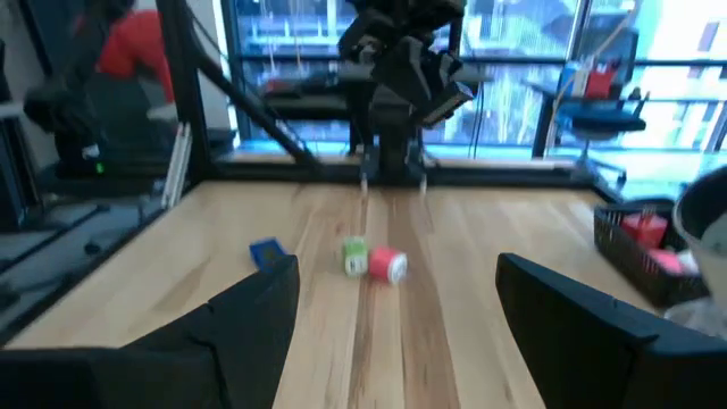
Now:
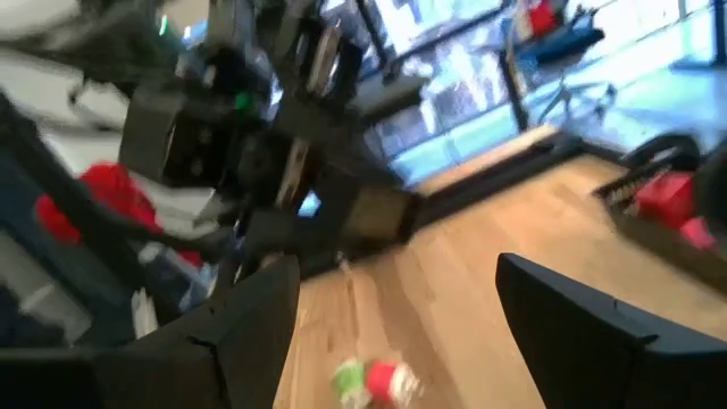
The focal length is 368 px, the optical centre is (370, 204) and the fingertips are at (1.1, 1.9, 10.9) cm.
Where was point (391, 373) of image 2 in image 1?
[393, 255]
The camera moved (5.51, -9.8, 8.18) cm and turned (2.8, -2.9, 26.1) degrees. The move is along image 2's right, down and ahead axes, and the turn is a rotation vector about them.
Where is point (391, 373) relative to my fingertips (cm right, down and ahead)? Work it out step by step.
Match in image 1: (393, 255)
Lens distortion: small
Corrected for the turn = (393, 255) rotated by (-2.8, 2.9, -26.1) degrees = (436, 253)
Shift in y = 253 - 373 = -120 px
Pixels from centre = 253 - 204 = 49 px
Depth = (focal length × move down - pixels from centre × move ahead) / shift = (368 × (-9.8) - 49 × 8.18) / (-120) = (-3606.4 - 400.82) / (-120) = -4007.22 / (-120) = 33.4 cm
Right of the camera = (x - centre x) × depth / focal length = (391 - 370) × 33.4 / 368 = 1.9 cm
Down from the camera = (y - centre y) × depth / focal length = (373 - 204) × 33.4 / 368 = 15.3 cm
From the fingertips = (right, down, depth) - fingertips = (1.9, 15.3, 33.4) - (1.1, 1.9, 10.9) = (0.8, 13.4, 22.5) cm
Between the fingers? no
